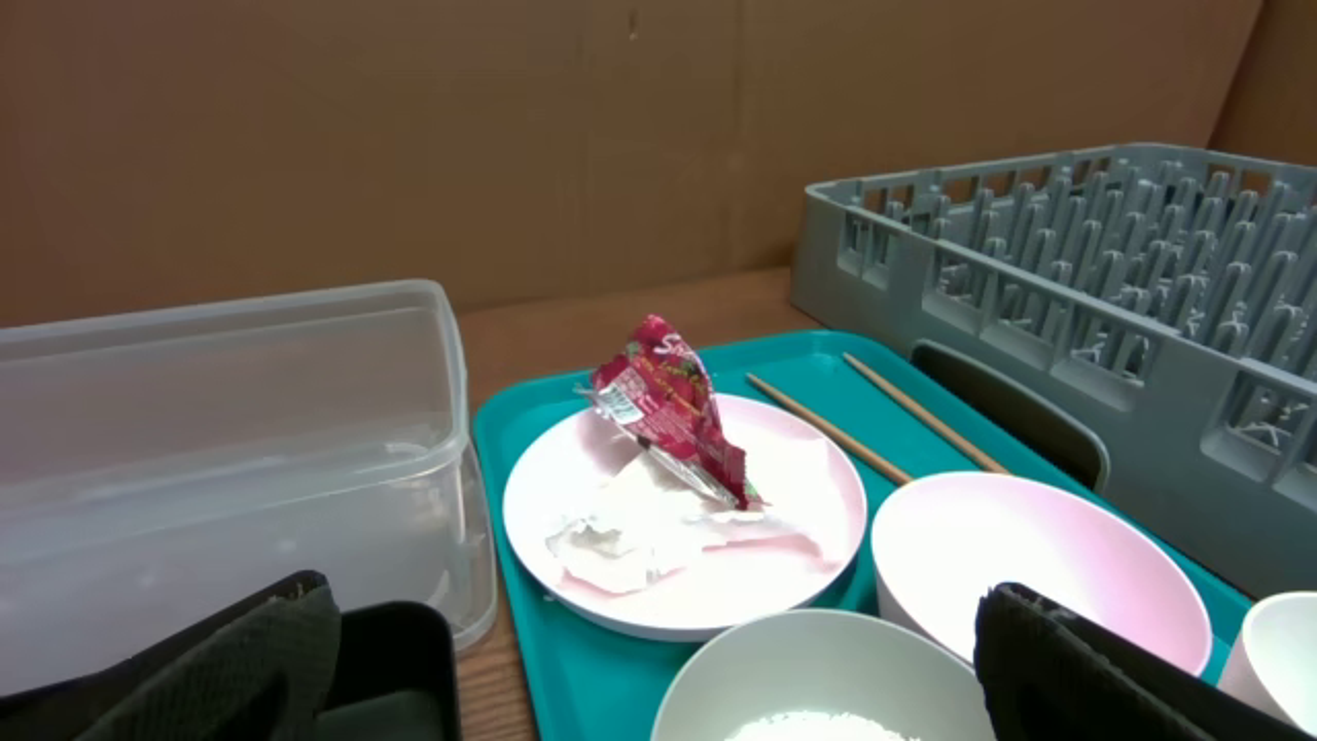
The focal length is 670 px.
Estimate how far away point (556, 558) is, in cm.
31.1
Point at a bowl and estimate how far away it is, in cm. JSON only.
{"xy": [976, 532], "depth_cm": 31.0}
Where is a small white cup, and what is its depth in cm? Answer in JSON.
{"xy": [1268, 678], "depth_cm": 19.8}
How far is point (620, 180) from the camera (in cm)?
59.8
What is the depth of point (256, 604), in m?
0.079
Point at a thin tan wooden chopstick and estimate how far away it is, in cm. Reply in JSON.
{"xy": [879, 464], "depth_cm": 39.1}
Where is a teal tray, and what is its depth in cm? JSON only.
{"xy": [601, 672], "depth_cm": 28.1}
